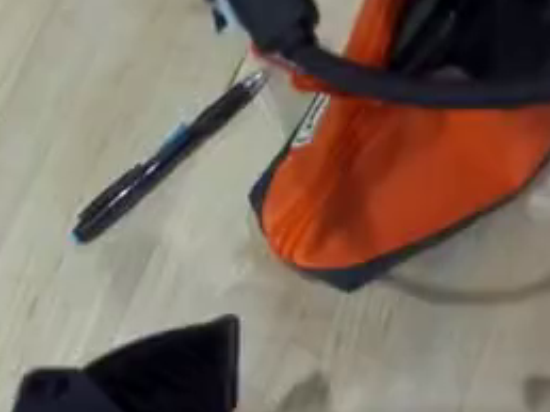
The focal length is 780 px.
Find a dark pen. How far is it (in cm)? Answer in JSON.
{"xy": [171, 156], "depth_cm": 43.8}
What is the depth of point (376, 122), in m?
0.335
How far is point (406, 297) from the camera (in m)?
0.393
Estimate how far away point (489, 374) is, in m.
0.374
